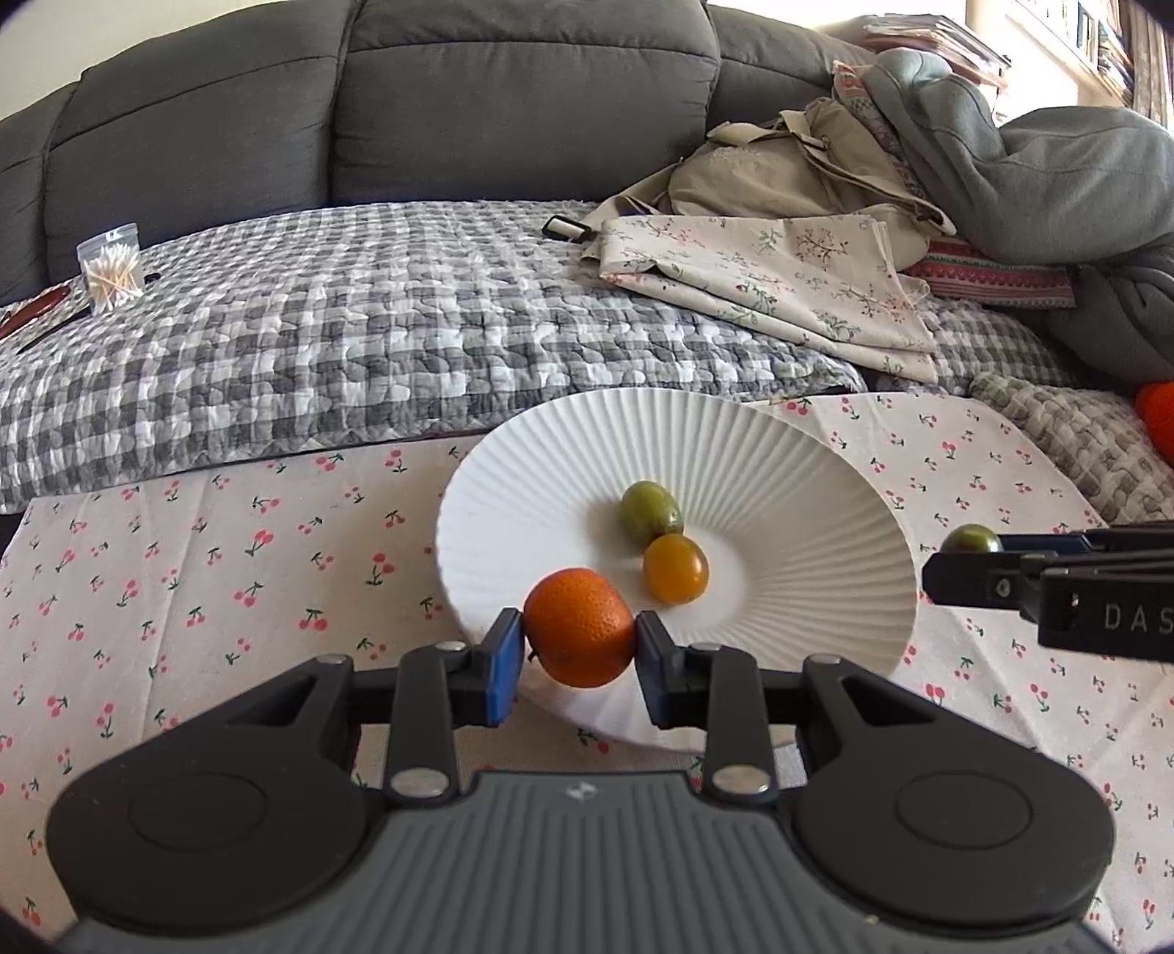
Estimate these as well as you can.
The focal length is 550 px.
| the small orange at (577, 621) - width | 2.7 centimeters |
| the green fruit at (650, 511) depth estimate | 25.4 centimeters |
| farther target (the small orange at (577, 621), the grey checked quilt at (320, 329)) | the grey checked quilt |
